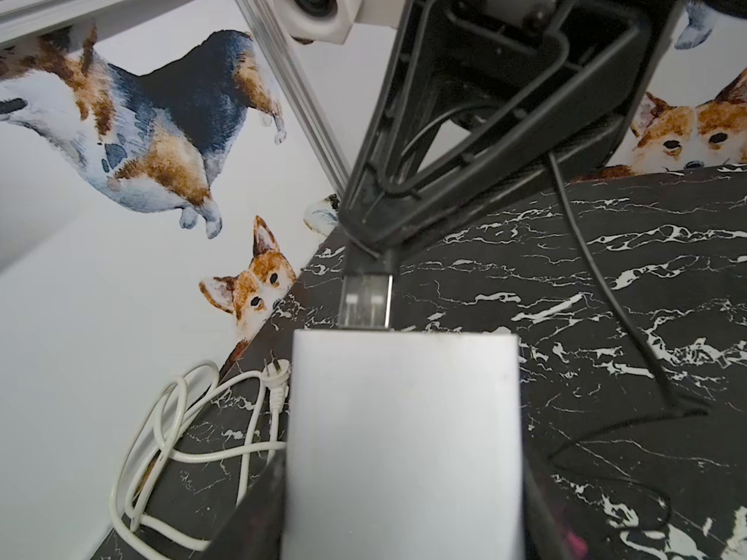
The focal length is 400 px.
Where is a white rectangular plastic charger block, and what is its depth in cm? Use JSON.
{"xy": [404, 531], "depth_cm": 6.9}
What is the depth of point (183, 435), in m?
0.478
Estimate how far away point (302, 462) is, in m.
0.072
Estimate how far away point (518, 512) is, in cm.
7.1
